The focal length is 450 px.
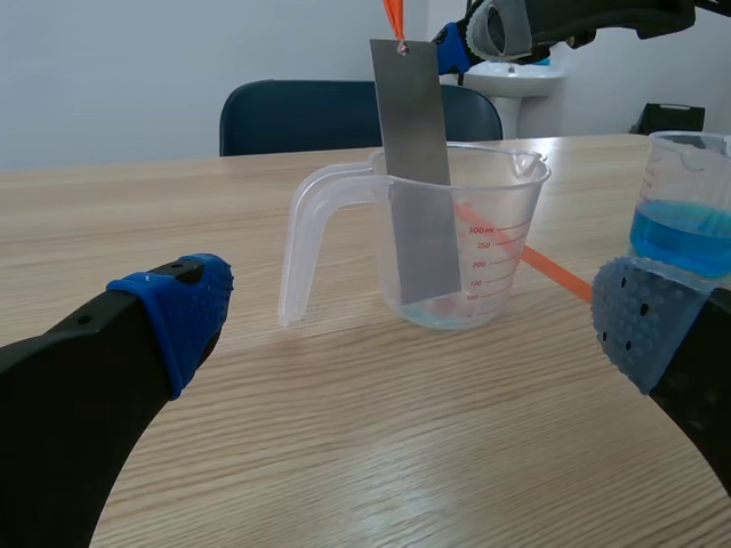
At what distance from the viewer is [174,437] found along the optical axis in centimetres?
18.1

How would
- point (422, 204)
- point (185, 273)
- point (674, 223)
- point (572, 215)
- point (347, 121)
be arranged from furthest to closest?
point (347, 121) → point (572, 215) → point (674, 223) → point (422, 204) → point (185, 273)

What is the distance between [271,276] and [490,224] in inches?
6.13

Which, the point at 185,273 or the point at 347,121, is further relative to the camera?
the point at 347,121

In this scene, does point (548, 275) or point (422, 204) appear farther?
point (548, 275)

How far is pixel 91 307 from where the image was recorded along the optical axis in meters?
0.079

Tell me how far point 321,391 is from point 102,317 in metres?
0.141

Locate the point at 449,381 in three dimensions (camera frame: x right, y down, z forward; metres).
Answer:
(0.039, 0.048, 0.217)

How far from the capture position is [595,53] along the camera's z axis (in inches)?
91.50

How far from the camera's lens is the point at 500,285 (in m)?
0.239

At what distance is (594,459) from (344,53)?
1815mm

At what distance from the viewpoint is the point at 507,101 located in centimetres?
234.3

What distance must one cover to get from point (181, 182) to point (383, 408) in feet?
1.233

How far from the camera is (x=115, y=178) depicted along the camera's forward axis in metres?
0.474

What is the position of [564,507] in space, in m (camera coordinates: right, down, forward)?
(0.070, 0.081, 0.160)

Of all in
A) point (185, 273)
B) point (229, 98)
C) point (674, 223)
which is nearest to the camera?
point (185, 273)

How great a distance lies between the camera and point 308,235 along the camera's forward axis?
0.710 feet

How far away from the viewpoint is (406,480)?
0.168 m

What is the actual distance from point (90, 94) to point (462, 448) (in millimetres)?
1483

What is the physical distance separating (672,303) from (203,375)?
0.631 feet

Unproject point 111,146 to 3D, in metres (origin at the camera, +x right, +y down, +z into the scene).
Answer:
(-0.780, -0.411, 1.347)

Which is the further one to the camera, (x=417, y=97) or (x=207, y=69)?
(x=207, y=69)

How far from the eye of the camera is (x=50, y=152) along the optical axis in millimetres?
1286
